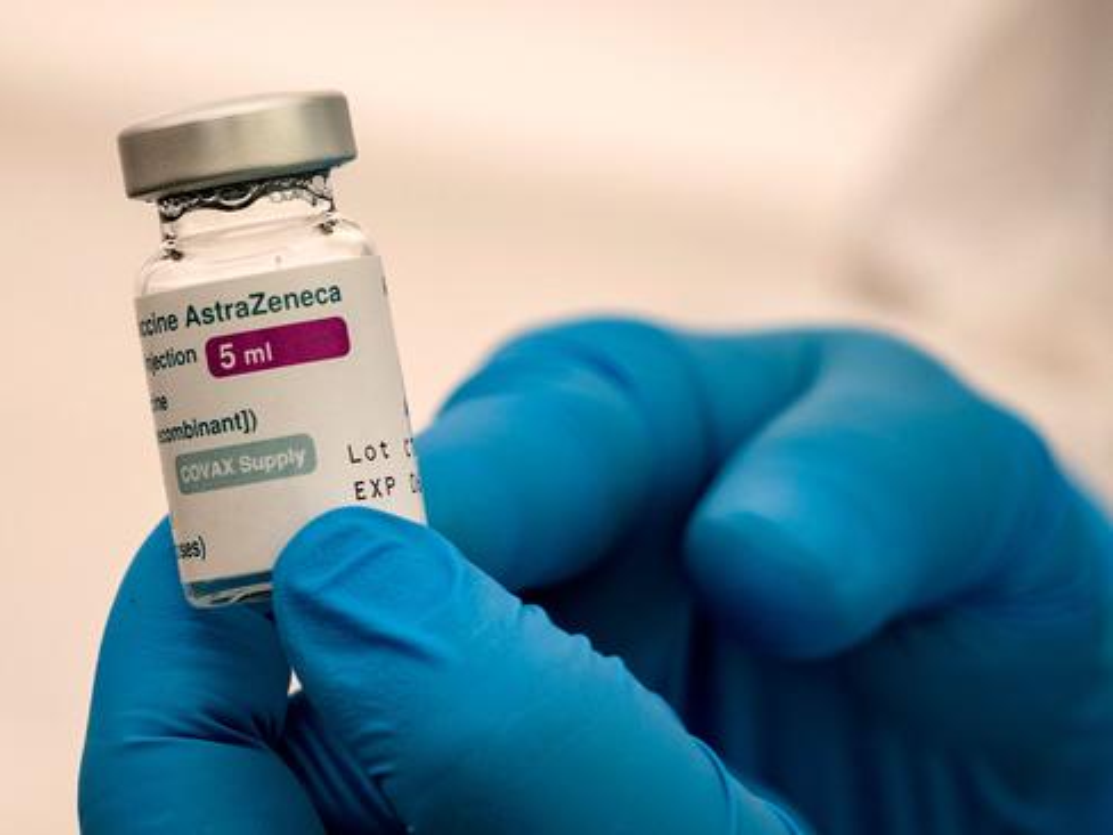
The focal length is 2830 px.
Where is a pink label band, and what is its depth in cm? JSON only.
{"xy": [279, 347], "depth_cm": 24.7}
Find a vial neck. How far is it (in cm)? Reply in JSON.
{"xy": [245, 211], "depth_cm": 26.2}
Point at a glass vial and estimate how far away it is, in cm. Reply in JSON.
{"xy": [261, 336], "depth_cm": 24.7}
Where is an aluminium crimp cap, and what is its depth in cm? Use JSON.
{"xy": [236, 142], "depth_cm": 24.8}
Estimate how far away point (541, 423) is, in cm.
32.7
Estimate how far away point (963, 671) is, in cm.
35.4
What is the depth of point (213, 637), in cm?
28.3
